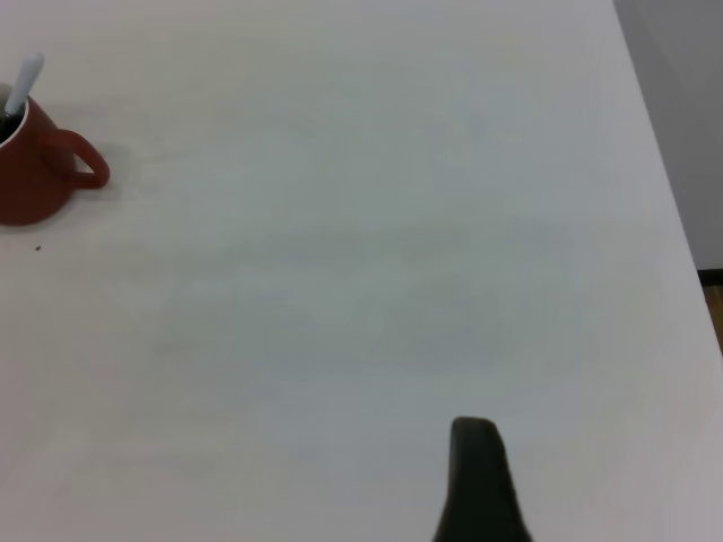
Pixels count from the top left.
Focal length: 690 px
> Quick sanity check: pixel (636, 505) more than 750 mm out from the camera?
No
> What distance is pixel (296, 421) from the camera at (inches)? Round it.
19 in
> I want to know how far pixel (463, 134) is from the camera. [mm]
615 mm
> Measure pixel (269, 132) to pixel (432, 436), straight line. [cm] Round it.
31 cm
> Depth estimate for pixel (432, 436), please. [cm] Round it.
48 cm
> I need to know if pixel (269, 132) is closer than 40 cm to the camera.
No
